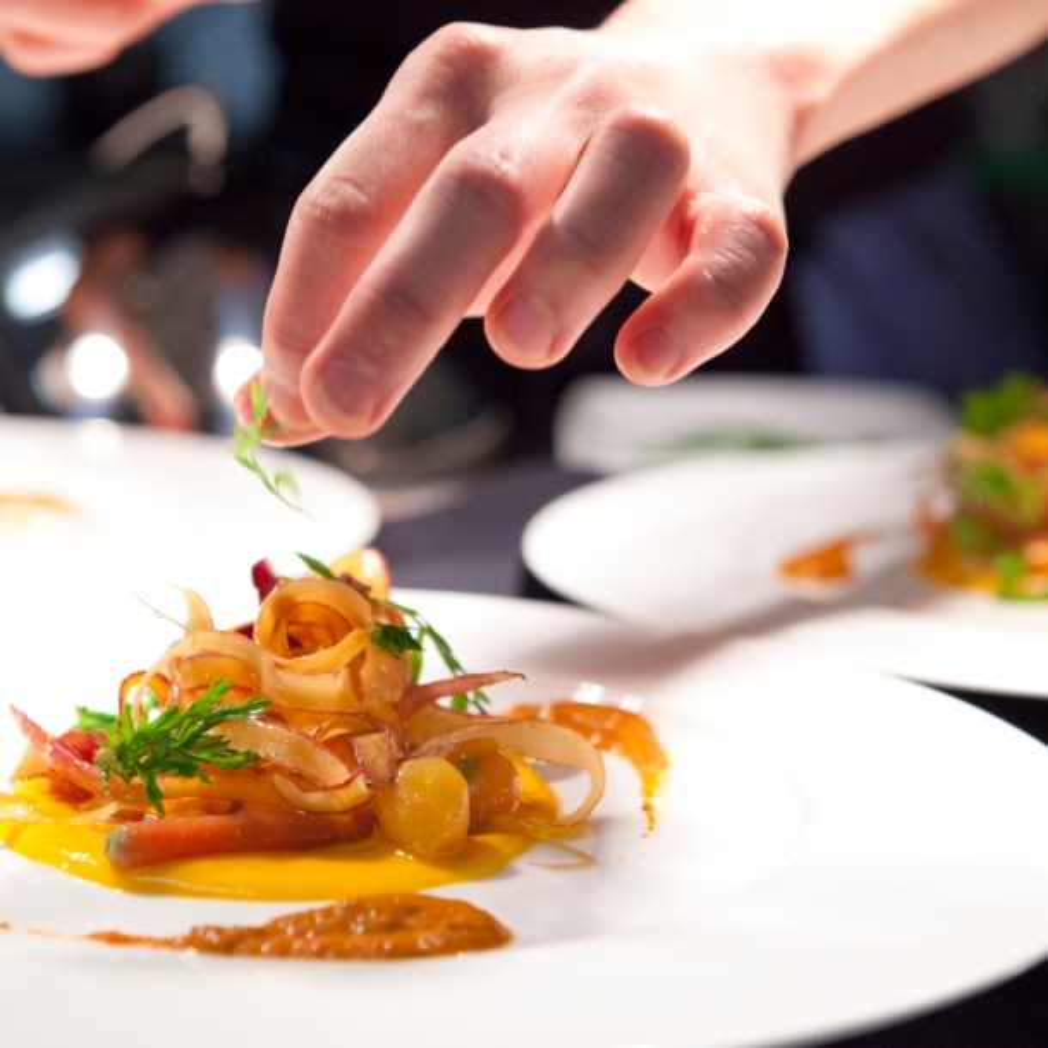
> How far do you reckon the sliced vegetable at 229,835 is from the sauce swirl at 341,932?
42 millimeters.
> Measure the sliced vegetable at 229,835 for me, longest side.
50 millimeters.
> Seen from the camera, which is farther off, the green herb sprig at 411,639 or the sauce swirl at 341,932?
The green herb sprig.
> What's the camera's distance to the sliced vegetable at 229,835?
387 millimeters.
